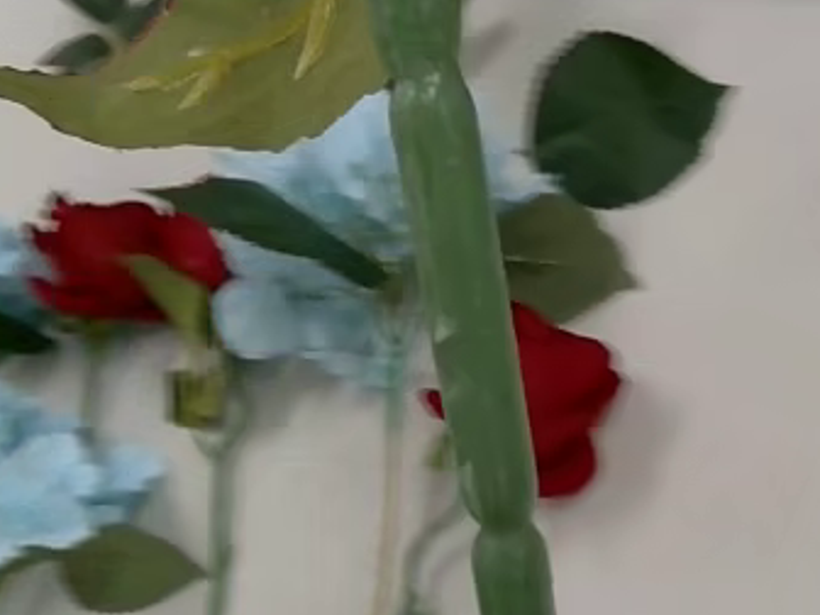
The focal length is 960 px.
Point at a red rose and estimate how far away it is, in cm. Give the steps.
Location: (84, 257)
Edge pixels: (126, 321), (133, 204)
Size in pixels = √((133 - 126)² + (321 - 204)²) = 117 px
Actual size ≈ 6.5 cm
Depth = focal length × actual size / size in pixels = 960 × 6.5 / 117 = 53.3 cm
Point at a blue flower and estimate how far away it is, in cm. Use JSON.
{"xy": [28, 472], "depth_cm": 45.7}
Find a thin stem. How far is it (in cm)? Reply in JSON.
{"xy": [411, 608], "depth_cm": 43.6}
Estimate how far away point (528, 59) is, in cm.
54.6
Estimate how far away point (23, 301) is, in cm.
56.2
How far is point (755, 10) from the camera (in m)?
0.51
